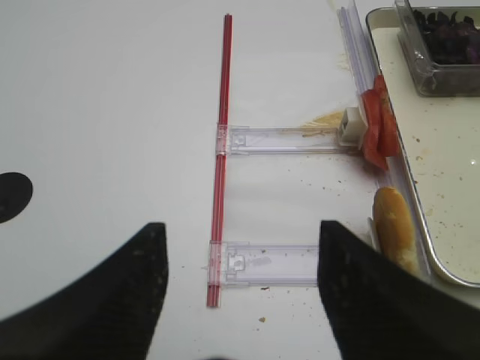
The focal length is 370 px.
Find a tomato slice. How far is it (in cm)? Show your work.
Location: (370, 97)
Opposite edges: (367, 90), (376, 165)
Size in pixels = √((376 - 367)² + (165 - 90)²) = 76 px
Actual size ≈ 7.9 cm
Depth = focal length × actual size / size in pixels = 370 × 7.9 / 76 = 38.5 cm
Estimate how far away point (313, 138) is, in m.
0.409
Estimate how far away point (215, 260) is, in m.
0.336
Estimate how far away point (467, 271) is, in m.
0.322
